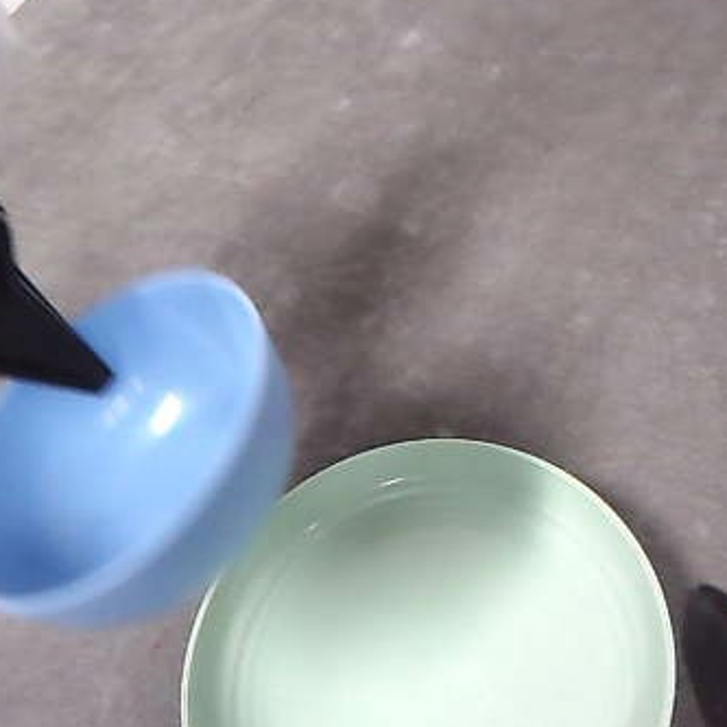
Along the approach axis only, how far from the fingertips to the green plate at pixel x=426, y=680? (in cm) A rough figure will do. 23
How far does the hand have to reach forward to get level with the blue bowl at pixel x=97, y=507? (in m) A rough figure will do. 0.26
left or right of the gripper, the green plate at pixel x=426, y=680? right
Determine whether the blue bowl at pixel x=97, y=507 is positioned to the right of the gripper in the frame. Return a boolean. False
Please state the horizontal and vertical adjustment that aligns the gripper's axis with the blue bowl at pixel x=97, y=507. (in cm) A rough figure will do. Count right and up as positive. (-9, -13)
